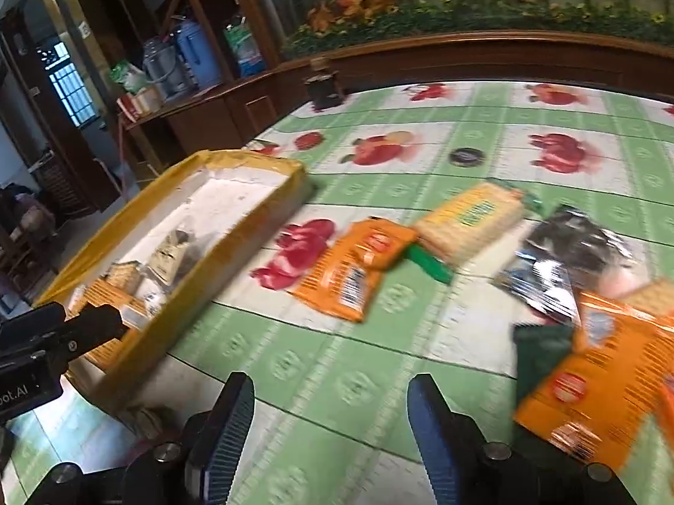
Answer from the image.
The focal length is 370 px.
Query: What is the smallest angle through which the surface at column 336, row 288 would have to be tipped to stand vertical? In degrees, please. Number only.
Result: 57
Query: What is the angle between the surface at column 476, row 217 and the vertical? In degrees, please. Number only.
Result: 88
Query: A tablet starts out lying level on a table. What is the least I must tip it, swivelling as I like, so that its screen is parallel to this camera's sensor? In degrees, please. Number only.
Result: 52
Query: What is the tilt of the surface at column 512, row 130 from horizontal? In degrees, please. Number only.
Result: 0
